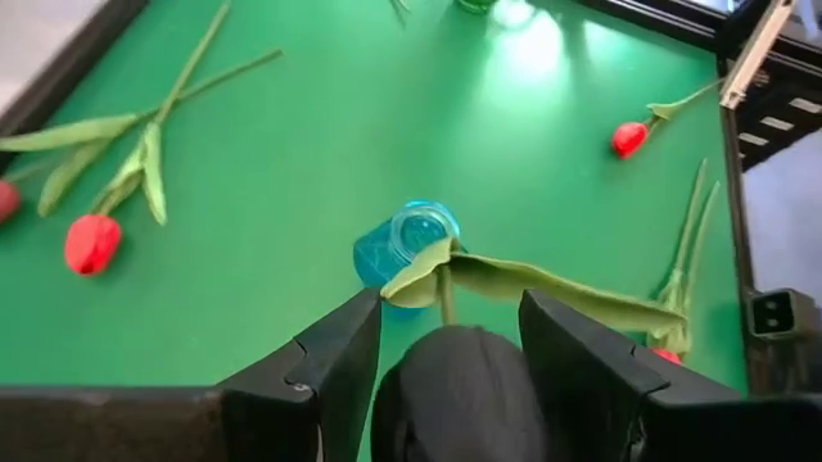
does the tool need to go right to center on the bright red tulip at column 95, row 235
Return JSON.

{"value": false}

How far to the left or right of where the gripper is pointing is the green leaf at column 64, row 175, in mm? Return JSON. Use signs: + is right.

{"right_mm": -313}

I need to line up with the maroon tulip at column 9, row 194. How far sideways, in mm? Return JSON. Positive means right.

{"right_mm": -333}

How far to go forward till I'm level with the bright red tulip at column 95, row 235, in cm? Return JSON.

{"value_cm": 20.5}

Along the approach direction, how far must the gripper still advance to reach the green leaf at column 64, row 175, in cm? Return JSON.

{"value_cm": 25.3}

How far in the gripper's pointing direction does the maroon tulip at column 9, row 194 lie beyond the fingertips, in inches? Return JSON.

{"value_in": 8.7}

